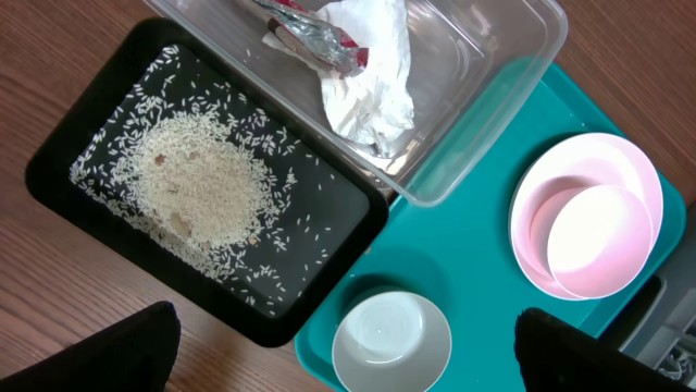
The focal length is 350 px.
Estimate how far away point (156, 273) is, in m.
0.345
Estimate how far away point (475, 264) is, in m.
0.395
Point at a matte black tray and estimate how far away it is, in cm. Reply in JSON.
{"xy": [269, 330], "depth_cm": 37.1}
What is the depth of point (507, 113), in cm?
26.7
